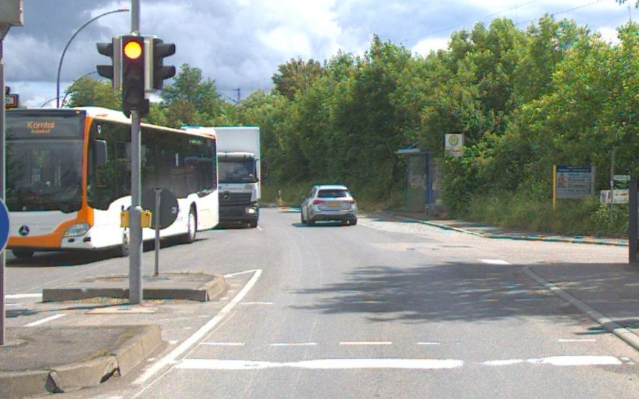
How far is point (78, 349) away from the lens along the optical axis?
33.1 ft

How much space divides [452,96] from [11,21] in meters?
42.1

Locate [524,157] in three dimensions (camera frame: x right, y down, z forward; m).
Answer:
(7.82, -1.51, 45.39)

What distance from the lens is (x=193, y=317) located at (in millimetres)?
13978

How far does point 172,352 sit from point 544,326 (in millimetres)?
3974

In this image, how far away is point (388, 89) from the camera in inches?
2568

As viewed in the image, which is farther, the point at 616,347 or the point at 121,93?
the point at 121,93

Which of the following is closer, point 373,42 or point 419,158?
point 419,158

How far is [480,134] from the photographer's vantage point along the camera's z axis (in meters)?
50.1

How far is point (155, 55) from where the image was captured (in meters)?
14.9

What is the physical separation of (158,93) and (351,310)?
351 centimetres

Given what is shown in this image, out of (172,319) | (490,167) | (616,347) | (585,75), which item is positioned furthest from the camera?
(490,167)

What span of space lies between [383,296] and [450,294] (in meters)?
0.91

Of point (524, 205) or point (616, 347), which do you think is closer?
point (616, 347)

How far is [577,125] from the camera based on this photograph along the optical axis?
40.1m

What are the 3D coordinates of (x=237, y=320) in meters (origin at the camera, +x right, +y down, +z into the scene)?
(-0.91, 1.30, 13.68)

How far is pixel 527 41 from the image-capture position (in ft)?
172

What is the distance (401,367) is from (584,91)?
3317cm

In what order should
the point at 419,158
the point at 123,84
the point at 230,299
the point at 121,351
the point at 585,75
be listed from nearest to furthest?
the point at 121,351, the point at 123,84, the point at 230,299, the point at 585,75, the point at 419,158

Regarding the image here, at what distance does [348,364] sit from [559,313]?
14.2ft

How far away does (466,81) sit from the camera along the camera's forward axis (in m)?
52.2

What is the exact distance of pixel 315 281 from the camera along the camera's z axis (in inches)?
761

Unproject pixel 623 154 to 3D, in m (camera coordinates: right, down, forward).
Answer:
(10.24, -1.46, 39.71)
